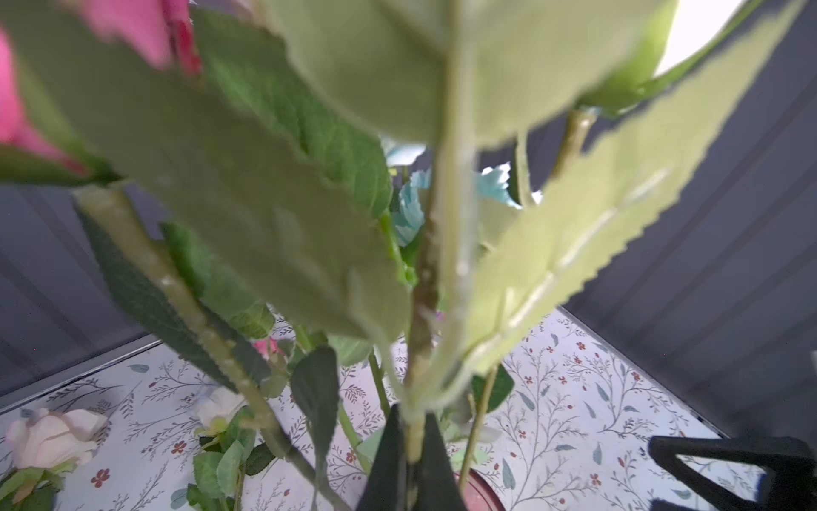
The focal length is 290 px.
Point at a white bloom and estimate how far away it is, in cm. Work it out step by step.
Position in the image: (217, 407)
Edges: (203, 397), (231, 419)
Size in pixels = sqrt((231 - 203)^2 + (419 - 397)^2) = 36 px
Actual size ≈ 4.2 cm
Distance from the camera = focal length * actual size / size in pixels = 290 * 4.2 / 36 = 33.8 cm
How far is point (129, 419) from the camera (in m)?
0.373
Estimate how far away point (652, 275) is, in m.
0.512
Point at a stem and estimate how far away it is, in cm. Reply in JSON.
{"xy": [478, 416], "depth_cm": 12.6}
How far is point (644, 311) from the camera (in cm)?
54.3
